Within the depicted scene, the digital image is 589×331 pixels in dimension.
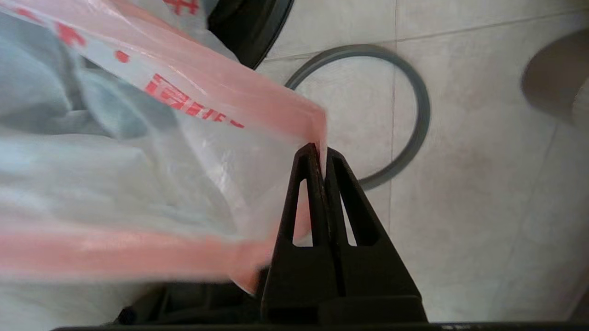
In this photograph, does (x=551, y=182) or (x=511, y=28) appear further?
(x=551, y=182)

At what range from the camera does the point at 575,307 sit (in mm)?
867

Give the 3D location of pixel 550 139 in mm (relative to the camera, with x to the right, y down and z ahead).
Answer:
(474, -47, 544)

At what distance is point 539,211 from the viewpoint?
64.1 centimetres

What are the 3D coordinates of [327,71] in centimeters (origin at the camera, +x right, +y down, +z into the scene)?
(4.9, -14.0, 44.0)

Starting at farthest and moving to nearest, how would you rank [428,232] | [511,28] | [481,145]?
[428,232] > [481,145] > [511,28]

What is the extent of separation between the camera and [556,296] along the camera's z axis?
831mm

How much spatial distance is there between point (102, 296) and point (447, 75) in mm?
825

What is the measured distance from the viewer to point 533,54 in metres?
0.454

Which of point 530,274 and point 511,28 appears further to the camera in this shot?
point 530,274

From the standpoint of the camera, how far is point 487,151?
21.40 inches

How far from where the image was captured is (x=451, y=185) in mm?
581

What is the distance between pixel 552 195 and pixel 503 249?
167 millimetres

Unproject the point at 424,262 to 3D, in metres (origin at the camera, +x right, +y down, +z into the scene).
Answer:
(0.309, 0.230, 0.699)

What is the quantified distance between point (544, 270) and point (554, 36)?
24.53 inches

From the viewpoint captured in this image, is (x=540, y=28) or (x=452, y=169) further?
(x=452, y=169)

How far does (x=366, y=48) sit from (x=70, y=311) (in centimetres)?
83.9

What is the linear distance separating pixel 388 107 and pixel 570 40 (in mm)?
265

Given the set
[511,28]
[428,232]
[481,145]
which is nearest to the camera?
[511,28]

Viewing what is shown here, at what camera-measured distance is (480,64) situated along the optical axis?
45.5cm

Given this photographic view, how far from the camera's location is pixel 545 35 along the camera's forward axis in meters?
0.440

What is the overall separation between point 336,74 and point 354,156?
0.151 meters

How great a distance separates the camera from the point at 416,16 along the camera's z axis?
411mm
